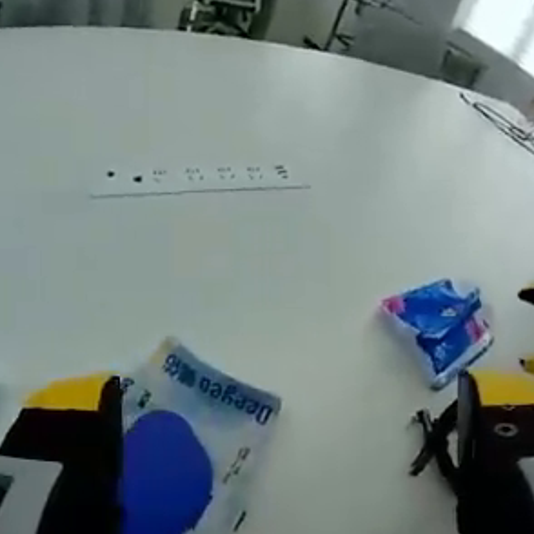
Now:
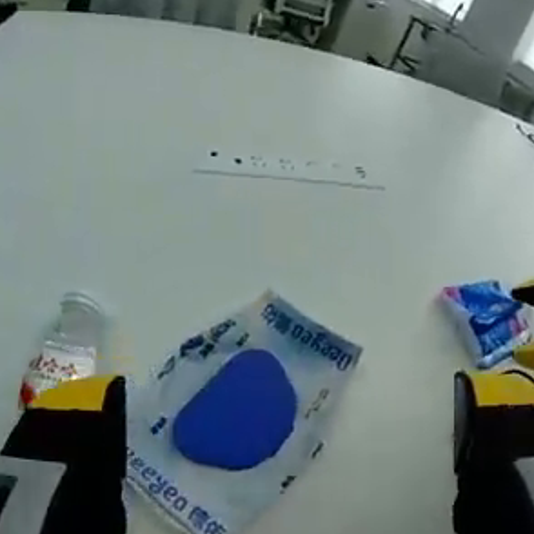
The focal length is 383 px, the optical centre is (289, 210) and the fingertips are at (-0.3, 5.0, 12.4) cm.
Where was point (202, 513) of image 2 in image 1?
out of view
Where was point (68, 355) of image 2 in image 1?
out of view
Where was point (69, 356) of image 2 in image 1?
out of view
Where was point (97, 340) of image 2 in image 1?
out of view
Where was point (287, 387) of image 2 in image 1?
[199, 451]
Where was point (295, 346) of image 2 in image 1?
[204, 400]
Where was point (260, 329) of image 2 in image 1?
[162, 385]
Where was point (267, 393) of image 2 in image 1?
[178, 458]
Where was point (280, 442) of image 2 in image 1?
[199, 512]
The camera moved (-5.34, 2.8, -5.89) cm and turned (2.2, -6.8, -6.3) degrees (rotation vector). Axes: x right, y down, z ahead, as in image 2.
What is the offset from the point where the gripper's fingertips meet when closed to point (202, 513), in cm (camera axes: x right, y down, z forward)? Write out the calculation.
In image 1: out of view, so can't triangulate
Depth ~ 18.8 cm
Right of the camera ~ -5.7 cm
Down from the camera ~ 19.8 cm
From the fingertips = (right, down, depth) - fingertips = (-5.7, 19.8, 18.8) - (-0.3, 5.0, 12.4) = (-5.4, 14.8, 6.4) cm
Between the fingers? no
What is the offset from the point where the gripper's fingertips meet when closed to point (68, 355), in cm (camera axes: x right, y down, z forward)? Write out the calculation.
In image 1: out of view, so can't triangulate
Depth ~ 20.2 cm
Right of the camera ~ -14.2 cm
Down from the camera ~ 9.2 cm
From the fingertips = (right, down, depth) - fingertips = (-14.2, 9.2, 20.2) - (-0.3, 5.0, 12.4) = (-13.9, 4.2, 7.8) cm
Between the fingers? no
